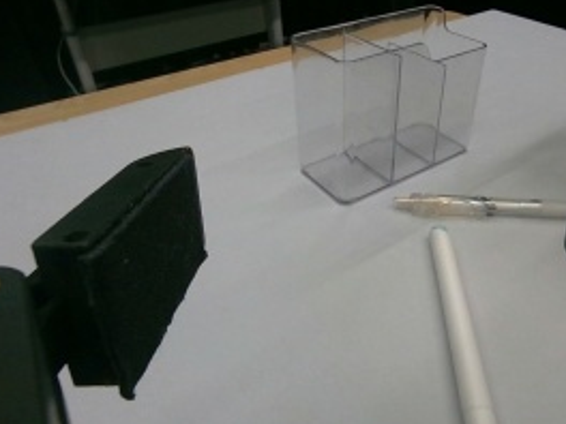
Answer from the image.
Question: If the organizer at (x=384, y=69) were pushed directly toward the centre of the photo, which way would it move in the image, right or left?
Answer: left

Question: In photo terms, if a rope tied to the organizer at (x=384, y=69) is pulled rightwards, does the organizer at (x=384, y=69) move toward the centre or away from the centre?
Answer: away from the centre

